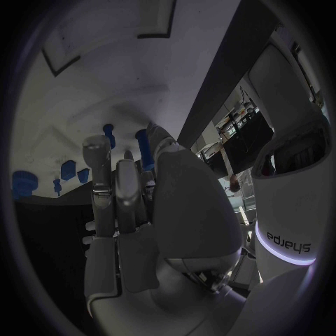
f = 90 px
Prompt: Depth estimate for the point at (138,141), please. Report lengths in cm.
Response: Its depth is about 12.1 centimeters.

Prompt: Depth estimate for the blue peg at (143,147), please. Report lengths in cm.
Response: Its depth is about 11.6 centimeters.

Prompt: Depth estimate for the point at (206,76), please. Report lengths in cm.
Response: Its depth is about 8.9 centimeters.

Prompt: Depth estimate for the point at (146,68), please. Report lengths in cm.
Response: Its depth is about 6.2 centimeters.

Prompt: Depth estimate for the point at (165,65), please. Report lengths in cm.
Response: Its depth is about 6.4 centimeters.

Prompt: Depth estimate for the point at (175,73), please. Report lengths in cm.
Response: Its depth is about 7.6 centimeters.

